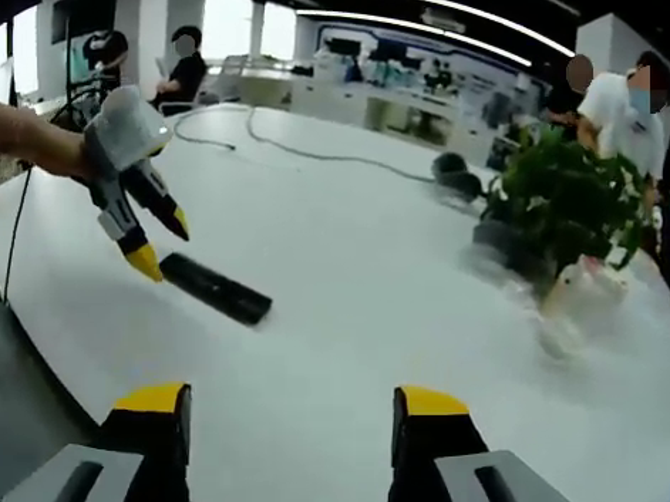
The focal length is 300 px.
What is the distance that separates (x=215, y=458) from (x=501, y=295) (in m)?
0.437

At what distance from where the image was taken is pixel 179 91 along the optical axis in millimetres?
1769

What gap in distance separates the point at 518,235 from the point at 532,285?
0.336 ft

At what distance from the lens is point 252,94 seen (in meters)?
2.736

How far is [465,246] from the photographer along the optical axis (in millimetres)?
517

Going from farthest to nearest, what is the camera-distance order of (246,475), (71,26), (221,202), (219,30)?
(219,30), (71,26), (221,202), (246,475)

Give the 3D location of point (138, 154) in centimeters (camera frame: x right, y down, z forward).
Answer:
(-17.9, -9.0, 22.4)

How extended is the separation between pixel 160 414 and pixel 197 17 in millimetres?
4284

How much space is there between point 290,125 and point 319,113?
5.875 ft

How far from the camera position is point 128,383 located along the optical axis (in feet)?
0.682

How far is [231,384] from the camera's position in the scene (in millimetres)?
241

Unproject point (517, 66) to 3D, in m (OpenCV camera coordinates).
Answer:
(3.741, -3.477, 4.267)

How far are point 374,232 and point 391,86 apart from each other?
512.4 centimetres

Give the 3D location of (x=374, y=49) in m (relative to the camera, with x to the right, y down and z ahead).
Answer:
(0.858, -3.599, 4.518)

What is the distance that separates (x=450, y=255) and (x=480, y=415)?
0.284 meters

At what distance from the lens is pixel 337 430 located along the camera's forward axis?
0.228 meters

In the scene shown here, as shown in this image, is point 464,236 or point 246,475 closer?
point 246,475

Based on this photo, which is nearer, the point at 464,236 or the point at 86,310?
the point at 86,310

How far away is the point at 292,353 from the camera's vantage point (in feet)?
0.933

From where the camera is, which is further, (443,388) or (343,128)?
(343,128)

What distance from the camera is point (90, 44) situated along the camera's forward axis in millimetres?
1245

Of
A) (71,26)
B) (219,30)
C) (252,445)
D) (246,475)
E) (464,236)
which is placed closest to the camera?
(246,475)

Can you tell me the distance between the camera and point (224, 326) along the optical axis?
0.291m
